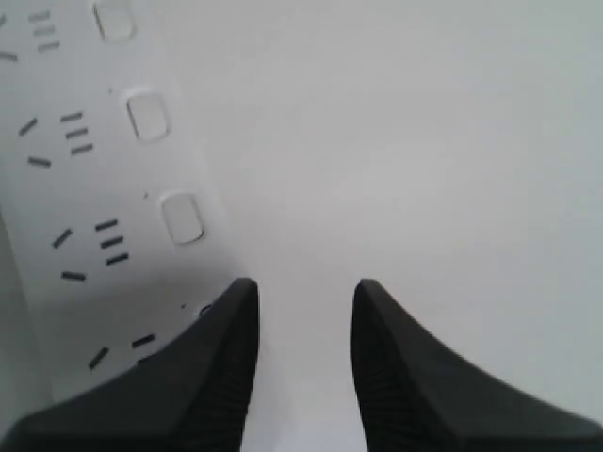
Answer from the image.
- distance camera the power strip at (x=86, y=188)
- Approx. 6.5 inches.
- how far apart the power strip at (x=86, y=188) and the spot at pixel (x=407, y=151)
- Approx. 6.0 inches.
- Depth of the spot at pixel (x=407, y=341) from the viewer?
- Approx. 3.3 inches.
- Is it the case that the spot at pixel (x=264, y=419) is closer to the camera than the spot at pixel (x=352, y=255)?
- Yes.
